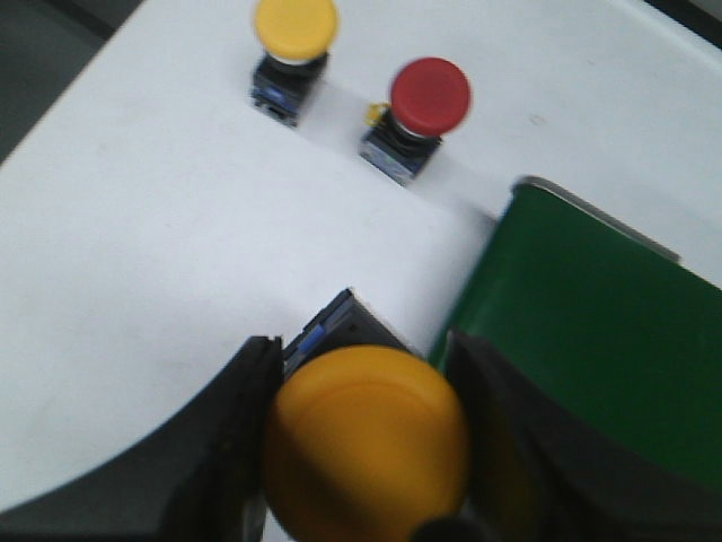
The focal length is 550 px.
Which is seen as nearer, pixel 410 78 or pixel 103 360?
pixel 410 78

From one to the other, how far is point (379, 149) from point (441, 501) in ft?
0.726

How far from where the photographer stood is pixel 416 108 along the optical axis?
24.7 cm

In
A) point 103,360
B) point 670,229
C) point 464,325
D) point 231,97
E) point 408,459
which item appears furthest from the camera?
point 670,229

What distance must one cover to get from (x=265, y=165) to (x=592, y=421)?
207 mm

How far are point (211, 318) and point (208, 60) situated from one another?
14.8cm

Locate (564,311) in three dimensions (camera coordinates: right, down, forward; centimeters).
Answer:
(8.9, 2.9, 24.4)

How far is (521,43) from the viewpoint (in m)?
0.348

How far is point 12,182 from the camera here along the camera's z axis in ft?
0.954

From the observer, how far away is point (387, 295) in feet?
0.998

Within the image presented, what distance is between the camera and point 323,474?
0.096m

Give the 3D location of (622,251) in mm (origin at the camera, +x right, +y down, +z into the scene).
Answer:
(118, 2, 253)

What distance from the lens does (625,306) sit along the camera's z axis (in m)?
0.248

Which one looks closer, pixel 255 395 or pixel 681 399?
pixel 255 395

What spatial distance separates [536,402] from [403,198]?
23.1cm

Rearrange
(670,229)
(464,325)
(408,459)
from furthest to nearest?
(670,229) > (464,325) > (408,459)

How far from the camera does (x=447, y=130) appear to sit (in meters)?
0.249

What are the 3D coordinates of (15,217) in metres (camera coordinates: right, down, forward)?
(-0.179, -0.015, 0.287)

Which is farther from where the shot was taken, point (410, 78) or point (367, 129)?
point (367, 129)

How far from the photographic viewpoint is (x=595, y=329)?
24.4 centimetres

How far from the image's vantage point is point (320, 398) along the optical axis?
9.9 centimetres

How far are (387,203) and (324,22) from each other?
4.16 inches

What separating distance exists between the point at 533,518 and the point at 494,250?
18.1 cm
